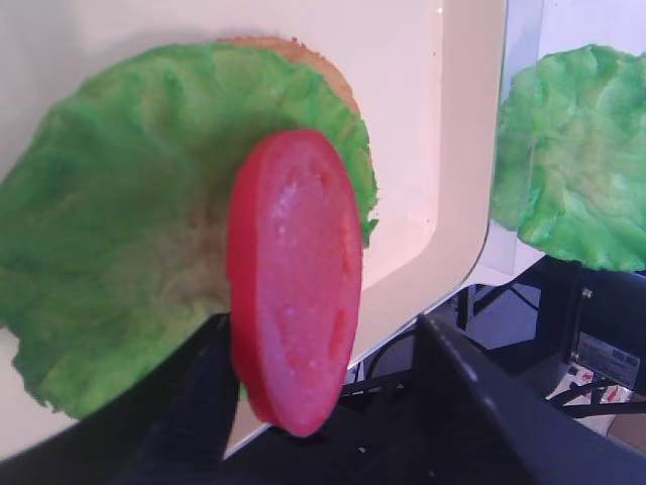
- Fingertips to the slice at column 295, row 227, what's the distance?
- 1.1 inches
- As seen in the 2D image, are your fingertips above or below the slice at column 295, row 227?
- below
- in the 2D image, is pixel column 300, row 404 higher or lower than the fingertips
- lower
